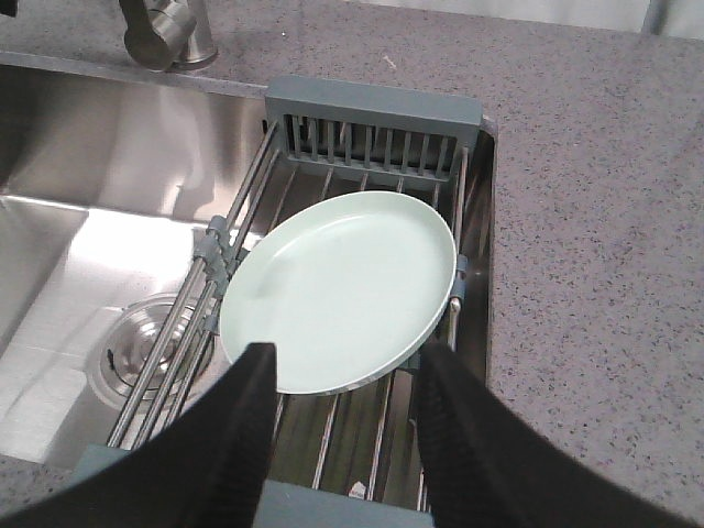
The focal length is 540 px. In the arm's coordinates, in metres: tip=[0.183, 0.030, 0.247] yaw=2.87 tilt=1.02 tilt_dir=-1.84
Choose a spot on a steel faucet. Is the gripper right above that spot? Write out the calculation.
Steel faucet: at (165, 33)
Going straight down, the gripper lands at: (347, 521)
Gap right in the image ≈ -0.145 m
Gap up in the image ≈ 0.341 m
Image right, in the arm's axes = (cos(yaw), sin(yaw)) = (cos(2.87), sin(2.87)) = (-0.963, 0.268)
Image up, in the arm's axes = (-sin(yaw), cos(yaw)) = (-0.268, -0.963)
Move = gap right × image right + gap up × image up = -0.145 × (-0.963, 0.268) + 0.341 × (-0.268, -0.963) = (0.048, -0.367) m
Goal = tip + move = (0.183, 0.030) + (0.048, -0.367) = (0.231, -0.337) m
Length of the move = √(0.048² + (-0.367)²) = 0.370 m
Lined up (within 0.02 m)? 0.370 ≥ 0.02, so no
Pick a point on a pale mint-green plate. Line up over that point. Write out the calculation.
Pale mint-green plate: at (341, 288)
Going straight down, the gripper lands at: (347, 521)
Gap right in the image ≈ -0.006 m
Gap up in the image ≈ 0.158 m
Image right, in the arm's axes = (cos(yaw), sin(yaw)) = (cos(2.87), sin(2.87)) = (-0.963, 0.268)
Image up, in the arm's axes = (-sin(yaw), cos(yaw)) = (-0.268, -0.963)
Move = gap right × image right + gap up × image up = -0.006 × (-0.963, 0.268) + 0.158 × (-0.268, -0.963) = (-0.037, -0.154) m
Goal = tip + move = (0.183, 0.030) + (-0.037, -0.154) = (0.146, -0.124) m
Length of the move = √((-0.037)² + (-0.154)²) = 0.158 m
Lined up before the move (within 0.02 m)? 0.158 ≥ 0.02, so no
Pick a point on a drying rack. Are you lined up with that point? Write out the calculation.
Drying rack: at (373, 110)
Going straight down, the gripper lands at: (347, 521)
Gap right in the image ≈ 0.019 m
Gap up in the image ≈ 0.309 m
Image right, in the arm's axes = (cos(yaw), sin(yaw)) = (cos(2.87), sin(2.87)) = (-0.963, 0.268)
Image up, in the arm's axes = (-sin(yaw), cos(yaw)) = (-0.268, -0.963)
Move = gap right × image right + gap up × image up = 0.019 × (-0.963, 0.268) + 0.309 × (-0.268, -0.963) = (-0.101, -0.292) m
Goal = tip + move = (0.183, 0.030) + (-0.101, -0.292) = (0.082, -0.262) m
Length of the move = √((-0.101)² + (-0.292)²) = 0.309 m
Lined up (within 0.02 m)? 0.309 ≥ 0.02, so no
